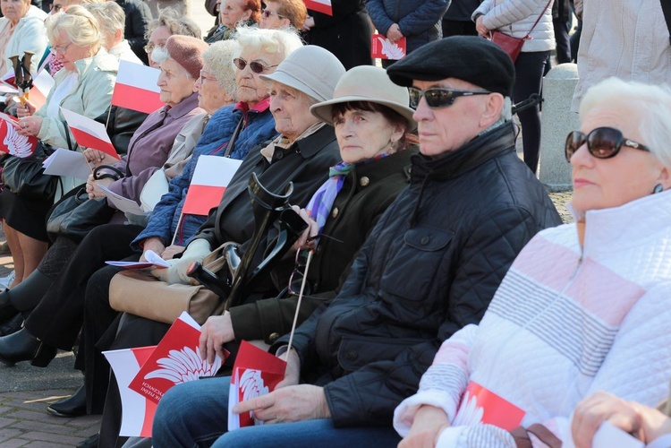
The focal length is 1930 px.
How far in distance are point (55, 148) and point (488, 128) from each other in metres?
7.08

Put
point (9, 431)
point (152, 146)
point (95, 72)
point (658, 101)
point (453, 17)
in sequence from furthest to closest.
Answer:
point (453, 17), point (95, 72), point (152, 146), point (9, 431), point (658, 101)

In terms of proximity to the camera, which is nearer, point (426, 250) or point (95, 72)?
point (426, 250)

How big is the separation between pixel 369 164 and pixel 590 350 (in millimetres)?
2733

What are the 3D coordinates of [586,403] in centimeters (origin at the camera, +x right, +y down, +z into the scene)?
(46, 33, 353)

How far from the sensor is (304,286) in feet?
21.9

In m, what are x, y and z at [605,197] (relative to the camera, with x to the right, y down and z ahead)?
(0.59, -0.06, 4.22)

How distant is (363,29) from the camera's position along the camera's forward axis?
15.4 meters

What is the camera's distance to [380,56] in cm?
1430

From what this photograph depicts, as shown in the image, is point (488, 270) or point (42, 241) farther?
point (42, 241)

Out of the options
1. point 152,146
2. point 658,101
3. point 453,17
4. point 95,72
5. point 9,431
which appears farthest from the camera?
point 453,17

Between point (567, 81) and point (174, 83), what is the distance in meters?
4.51

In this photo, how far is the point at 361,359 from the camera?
5.46 metres

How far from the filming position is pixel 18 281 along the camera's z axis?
1272 centimetres

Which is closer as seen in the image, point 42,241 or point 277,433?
point 277,433

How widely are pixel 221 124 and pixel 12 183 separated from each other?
3055 millimetres

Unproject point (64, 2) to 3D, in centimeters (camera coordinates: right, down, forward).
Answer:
(-224, -183, 1600)

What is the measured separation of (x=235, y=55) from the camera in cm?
922

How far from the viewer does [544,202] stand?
5.41m

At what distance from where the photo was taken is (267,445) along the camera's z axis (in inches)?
201

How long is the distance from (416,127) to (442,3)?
7290mm

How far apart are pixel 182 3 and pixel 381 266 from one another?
43.9 ft

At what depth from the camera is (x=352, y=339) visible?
5559mm
